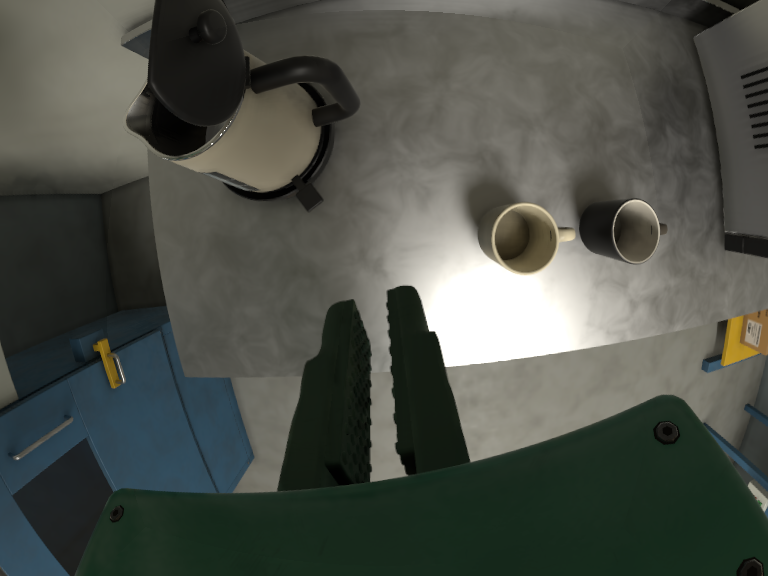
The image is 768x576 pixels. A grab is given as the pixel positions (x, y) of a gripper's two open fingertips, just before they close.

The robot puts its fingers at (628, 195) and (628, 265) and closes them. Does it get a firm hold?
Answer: Yes

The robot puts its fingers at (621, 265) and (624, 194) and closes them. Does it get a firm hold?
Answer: Yes

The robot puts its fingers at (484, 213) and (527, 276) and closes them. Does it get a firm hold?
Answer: Yes

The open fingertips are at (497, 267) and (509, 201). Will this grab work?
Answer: Yes

